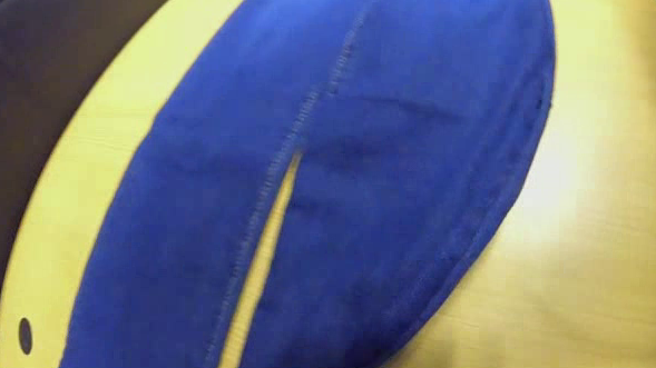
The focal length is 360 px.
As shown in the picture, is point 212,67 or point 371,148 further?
point 212,67

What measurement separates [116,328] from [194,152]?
16.3cm

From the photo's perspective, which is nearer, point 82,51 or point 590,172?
point 590,172

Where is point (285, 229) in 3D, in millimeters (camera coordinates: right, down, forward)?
(-25, 30, 203)

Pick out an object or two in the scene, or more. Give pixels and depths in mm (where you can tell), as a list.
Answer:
- jeans [345,138]: 215 mm
- wooden counter [613,260]

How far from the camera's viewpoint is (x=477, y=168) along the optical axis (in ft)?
0.59

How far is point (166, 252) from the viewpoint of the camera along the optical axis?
225 millimetres

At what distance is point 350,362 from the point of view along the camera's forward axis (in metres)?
0.16

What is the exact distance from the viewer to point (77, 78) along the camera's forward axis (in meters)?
0.38

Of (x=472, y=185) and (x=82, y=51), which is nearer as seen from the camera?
(x=472, y=185)

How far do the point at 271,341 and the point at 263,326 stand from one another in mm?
11

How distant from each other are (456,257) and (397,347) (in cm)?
5.9

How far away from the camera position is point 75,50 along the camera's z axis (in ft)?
1.18

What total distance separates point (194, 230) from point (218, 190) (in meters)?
0.04

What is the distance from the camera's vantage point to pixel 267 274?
0.20 metres

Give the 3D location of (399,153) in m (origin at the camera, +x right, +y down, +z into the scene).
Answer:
(0.041, -0.020, 0.201)

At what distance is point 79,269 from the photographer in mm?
251

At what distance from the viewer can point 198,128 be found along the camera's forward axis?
26.7 cm
